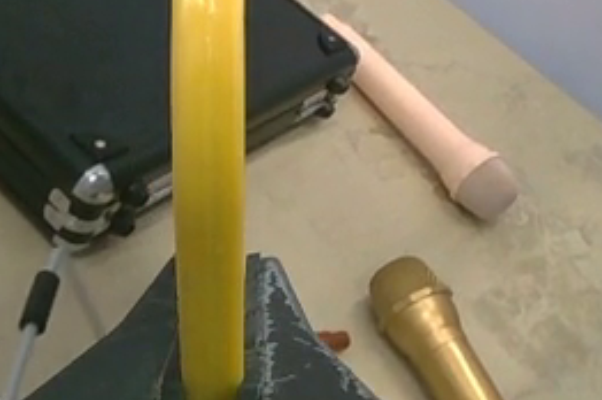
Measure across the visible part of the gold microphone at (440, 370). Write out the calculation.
Real size ≈ 3.7 cm
Edge pixels: (420, 381), (475, 352)
Apparent size = sqrt((475 - 420)^2 + (381 - 352)^2) = 62 px
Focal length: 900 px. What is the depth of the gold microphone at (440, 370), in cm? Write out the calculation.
Depth = focal length * real size / apparent size = 900 * 3.7 / 62 = 53.7 cm
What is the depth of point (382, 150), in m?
0.72
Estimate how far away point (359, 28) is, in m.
0.86
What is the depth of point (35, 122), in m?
0.49
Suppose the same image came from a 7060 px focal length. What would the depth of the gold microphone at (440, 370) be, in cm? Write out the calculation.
Depth = focal length * real size / apparent size = 7060 * 3.7 / 62 = 421.3 cm
